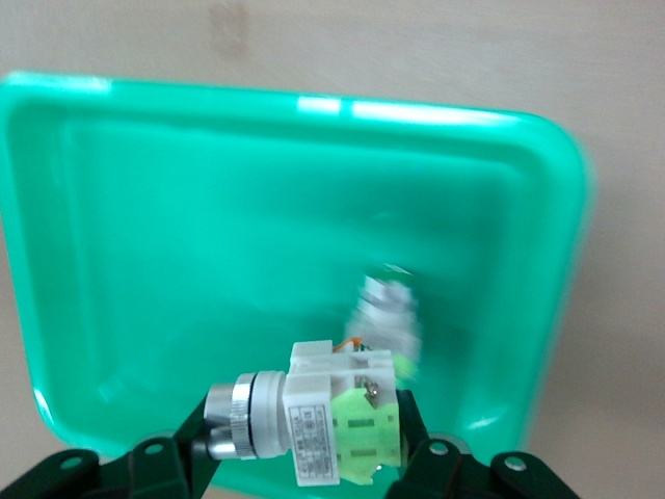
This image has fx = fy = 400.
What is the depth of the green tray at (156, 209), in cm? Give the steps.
Physical size: about 34.8 cm
Edges: (8, 259), (562, 298)
Size in the image = sqrt((562 - 8)^2 + (298 - 259)^2) = 555 px
Distance from the camera = focal length * physical size / size in the image = 400 * 34.8 / 555 = 25.1 cm
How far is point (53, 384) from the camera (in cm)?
30.5
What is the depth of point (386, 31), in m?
0.206
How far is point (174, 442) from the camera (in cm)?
11.6
